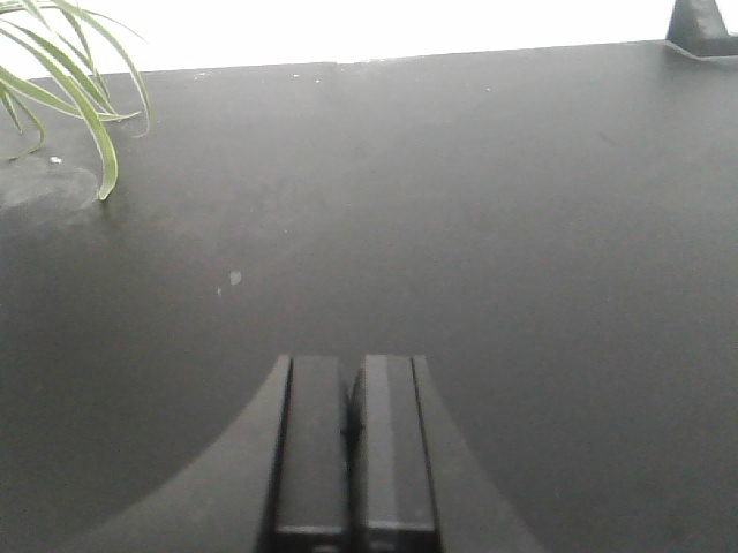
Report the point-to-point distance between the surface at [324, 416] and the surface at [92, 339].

29.5 centimetres

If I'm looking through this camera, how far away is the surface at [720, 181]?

46.7 centimetres

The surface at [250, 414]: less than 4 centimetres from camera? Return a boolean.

false

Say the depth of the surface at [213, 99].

70.6 centimetres

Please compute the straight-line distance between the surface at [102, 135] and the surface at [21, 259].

11.8 centimetres

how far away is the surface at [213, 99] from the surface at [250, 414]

66.6 centimetres

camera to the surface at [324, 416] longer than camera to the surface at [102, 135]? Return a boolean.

false

